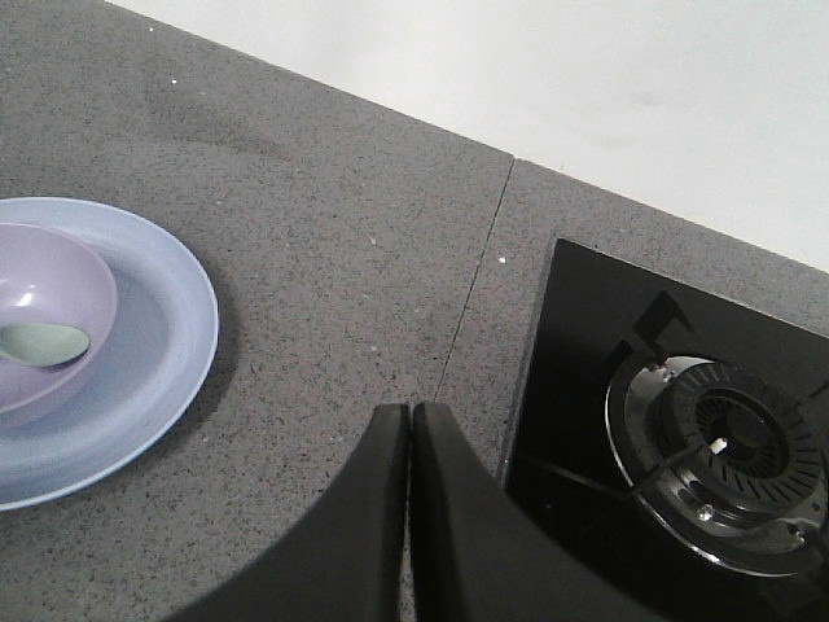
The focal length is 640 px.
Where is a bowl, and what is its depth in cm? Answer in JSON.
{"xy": [56, 281], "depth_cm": 40.0}
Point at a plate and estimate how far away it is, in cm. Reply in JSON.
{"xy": [157, 355], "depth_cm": 40.7}
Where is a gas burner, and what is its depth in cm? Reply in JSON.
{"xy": [718, 454], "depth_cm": 41.5}
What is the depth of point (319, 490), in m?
0.38
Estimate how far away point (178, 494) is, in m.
0.36
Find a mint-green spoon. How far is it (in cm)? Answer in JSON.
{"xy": [27, 344], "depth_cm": 37.4}
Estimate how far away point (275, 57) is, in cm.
65.6
